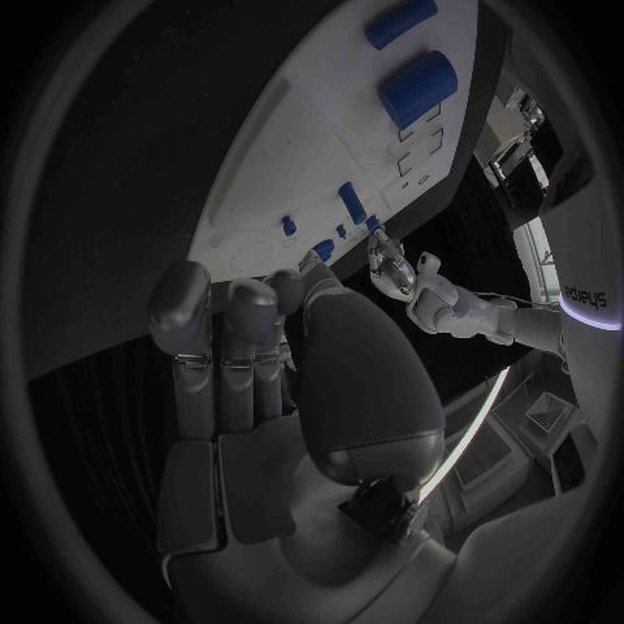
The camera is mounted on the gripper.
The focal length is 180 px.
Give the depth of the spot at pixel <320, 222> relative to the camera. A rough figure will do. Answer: 9 inches
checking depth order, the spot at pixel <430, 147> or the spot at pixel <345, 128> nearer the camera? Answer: the spot at pixel <345, 128>
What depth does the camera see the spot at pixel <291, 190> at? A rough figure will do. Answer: 6 inches
